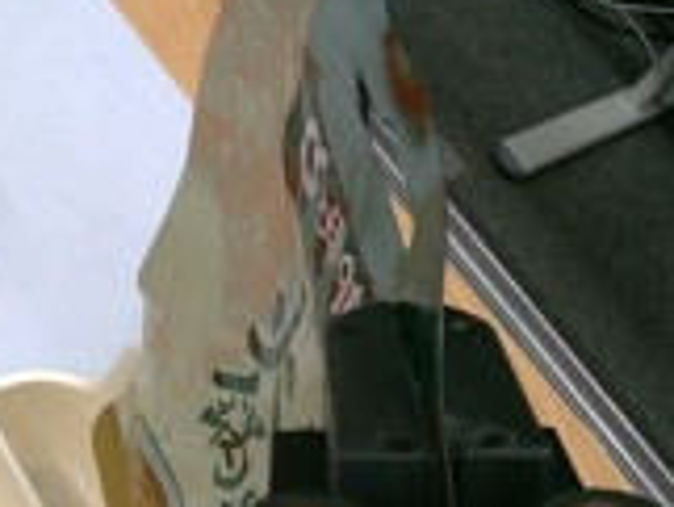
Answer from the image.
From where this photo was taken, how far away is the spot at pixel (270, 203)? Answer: Around 140 mm.
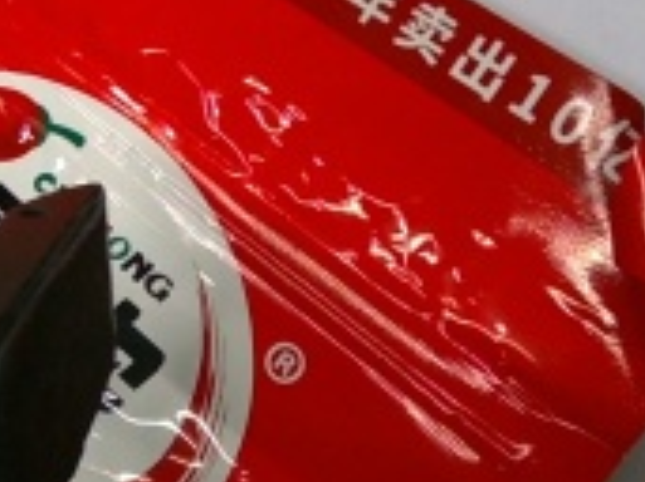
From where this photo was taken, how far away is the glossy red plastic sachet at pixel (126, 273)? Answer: Around 116 mm.
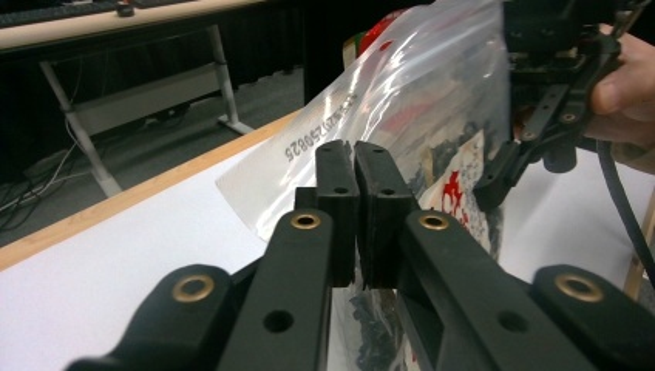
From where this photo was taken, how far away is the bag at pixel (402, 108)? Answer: Around 143 mm.
